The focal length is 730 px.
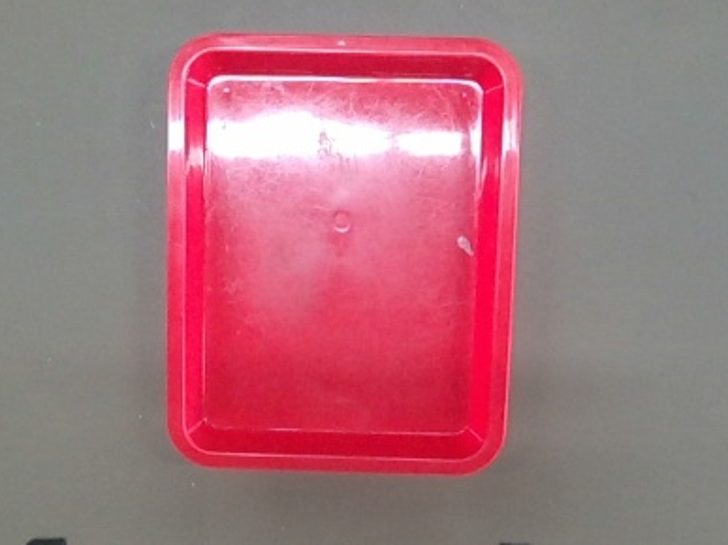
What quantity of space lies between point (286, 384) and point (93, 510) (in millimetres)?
197

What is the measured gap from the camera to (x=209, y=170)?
0.575 metres

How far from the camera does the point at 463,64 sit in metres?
0.557

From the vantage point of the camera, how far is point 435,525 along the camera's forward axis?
597mm

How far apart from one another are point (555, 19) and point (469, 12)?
0.221 ft

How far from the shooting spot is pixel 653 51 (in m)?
0.576

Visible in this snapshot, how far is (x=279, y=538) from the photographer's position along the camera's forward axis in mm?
597

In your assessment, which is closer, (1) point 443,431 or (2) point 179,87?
(2) point 179,87

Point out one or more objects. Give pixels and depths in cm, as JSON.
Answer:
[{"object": "red tray", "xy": [339, 275], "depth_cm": 58.2}]

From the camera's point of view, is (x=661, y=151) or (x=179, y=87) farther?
(x=661, y=151)

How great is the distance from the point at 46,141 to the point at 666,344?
20.61 inches

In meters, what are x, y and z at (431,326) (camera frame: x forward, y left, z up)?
(0.585, -0.054, -0.043)

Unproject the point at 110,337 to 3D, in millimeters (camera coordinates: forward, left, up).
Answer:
(585, 207, -53)

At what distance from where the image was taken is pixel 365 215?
1.902ft

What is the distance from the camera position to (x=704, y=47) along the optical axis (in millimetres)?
576

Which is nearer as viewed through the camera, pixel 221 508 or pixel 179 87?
pixel 179 87

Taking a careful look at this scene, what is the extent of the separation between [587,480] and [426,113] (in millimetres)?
325

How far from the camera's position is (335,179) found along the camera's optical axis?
1.895 feet
